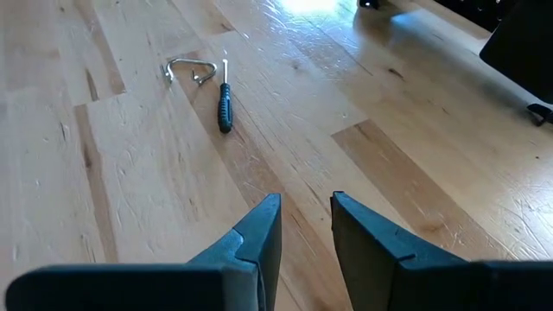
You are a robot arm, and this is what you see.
<question>does the tool need to go right to center on the small screwdriver located at (224, 102)
Options: No | Yes</question>
<answer>No</answer>
<question>How far in the gripper's pointing direction does the bent metal hook located at (192, 60) lie beyond the fingertips?
Options: 36 cm | 6 cm | 19 cm | 10 cm</question>
<answer>19 cm</answer>
<question>how far left-right is the bent metal hook located at (192, 60) relative to the hand
Options: left by 10 cm | right by 10 cm</question>
<answer>left by 10 cm</answer>
<question>From the tips of the fingers, how far forward along the approach axis is the small screwdriver located at (224, 102)?
Options: 14 cm | 20 cm</question>
<answer>14 cm</answer>
<question>As seen by the hand camera, should the hand move up or down to line up on the bent metal hook located at (192, 60)?
Options: down | up</question>
<answer>up</answer>
